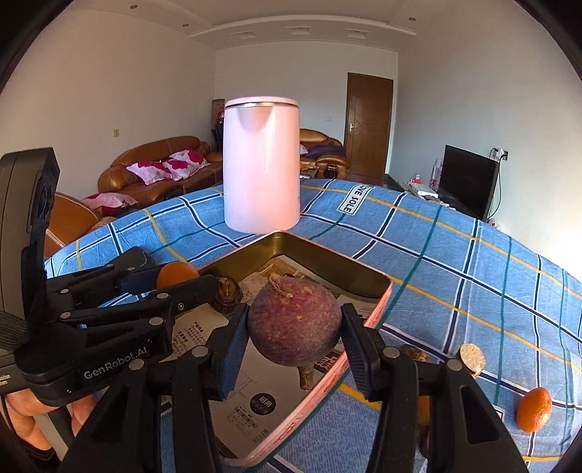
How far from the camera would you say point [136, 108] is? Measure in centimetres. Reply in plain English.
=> From where the picture was taken, point [136, 108] is about 192.6 cm away.
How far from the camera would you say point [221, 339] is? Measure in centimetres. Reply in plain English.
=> From where the picture was taken, point [221, 339] is about 8.2 cm away.
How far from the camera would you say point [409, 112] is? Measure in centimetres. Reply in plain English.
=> From where the picture was taken, point [409, 112] is about 267.3 cm away.
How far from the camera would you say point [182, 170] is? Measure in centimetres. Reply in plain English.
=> From where the picture was taken, point [182, 170] is about 218.6 cm away.
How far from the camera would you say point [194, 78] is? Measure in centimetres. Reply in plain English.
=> From where the picture was taken, point [194, 78] is about 275.9 cm away.
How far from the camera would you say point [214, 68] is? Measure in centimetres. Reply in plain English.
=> From where the picture was taken, point [214, 68] is about 314.7 cm away.
